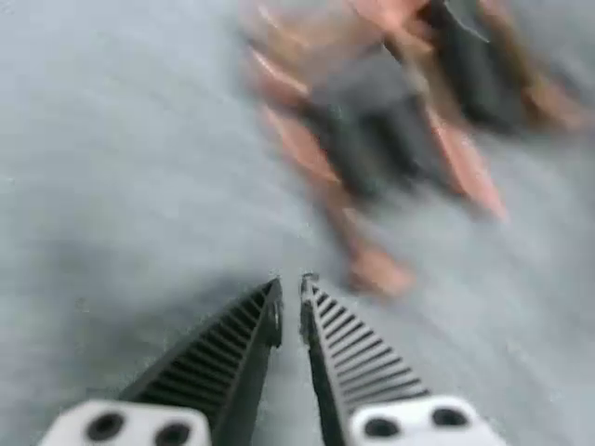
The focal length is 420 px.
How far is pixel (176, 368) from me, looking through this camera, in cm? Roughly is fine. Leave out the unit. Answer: 9
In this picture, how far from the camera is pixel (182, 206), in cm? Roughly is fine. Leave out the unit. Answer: 17
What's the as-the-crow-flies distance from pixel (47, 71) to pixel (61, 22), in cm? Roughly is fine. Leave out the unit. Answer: 3
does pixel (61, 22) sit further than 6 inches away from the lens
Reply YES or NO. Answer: YES
